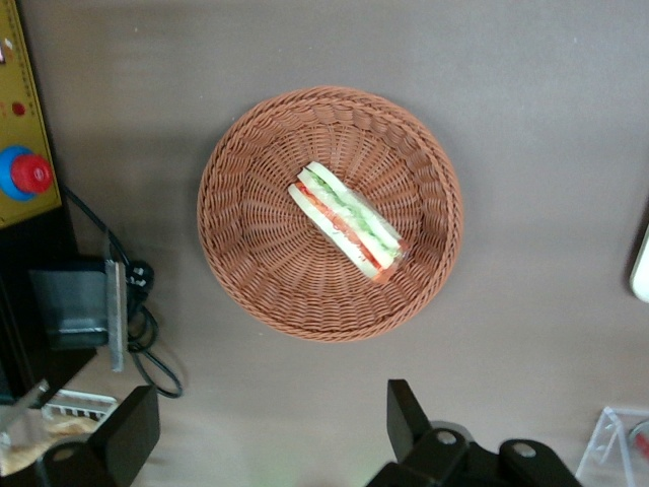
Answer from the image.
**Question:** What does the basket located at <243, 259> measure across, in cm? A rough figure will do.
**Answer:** Just about 29 centimetres.

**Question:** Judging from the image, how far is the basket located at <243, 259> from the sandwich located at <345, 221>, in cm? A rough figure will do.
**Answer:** Roughly 16 centimetres in a straight line.

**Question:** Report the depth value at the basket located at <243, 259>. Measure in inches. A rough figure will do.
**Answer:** Approximately 19 inches.

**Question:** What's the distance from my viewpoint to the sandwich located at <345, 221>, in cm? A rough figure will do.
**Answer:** Looks like 39 centimetres.

